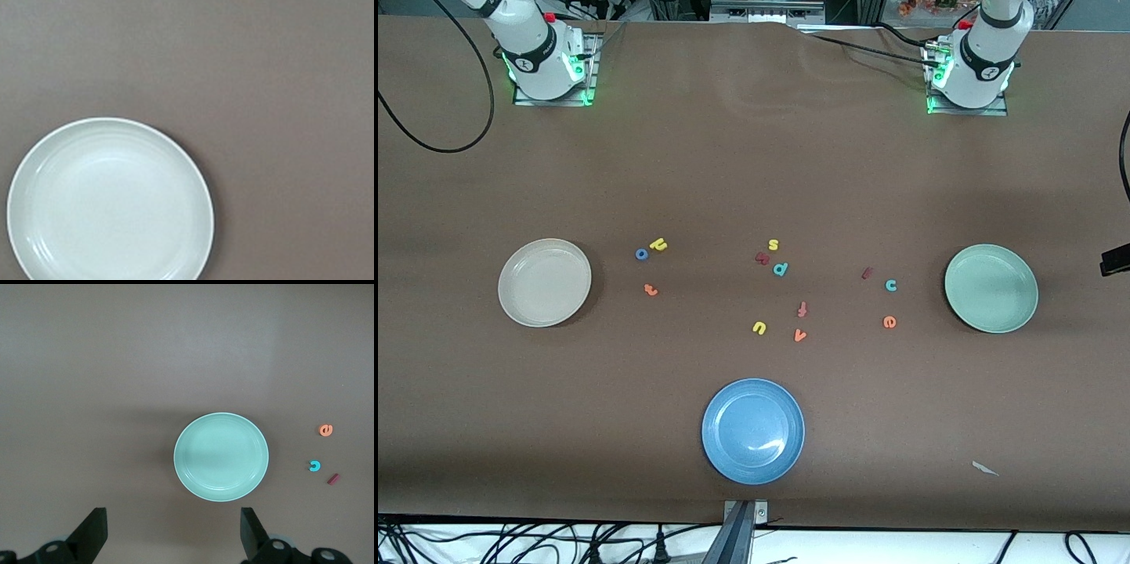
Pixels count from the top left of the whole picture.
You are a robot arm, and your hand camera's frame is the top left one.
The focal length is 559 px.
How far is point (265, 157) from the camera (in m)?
0.535
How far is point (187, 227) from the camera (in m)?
0.546
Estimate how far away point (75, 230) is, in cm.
55.5
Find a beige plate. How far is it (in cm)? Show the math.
Pixel: (112, 219)
Edge pixels: (8, 219), (213, 219)
Apparent span = 213 - 8 = 205 px
Physical span ≈ 19.9 cm
Distance from the camera = focal length · physical span / apparent span = 559 · 19.9 / 205 = 54.3 cm
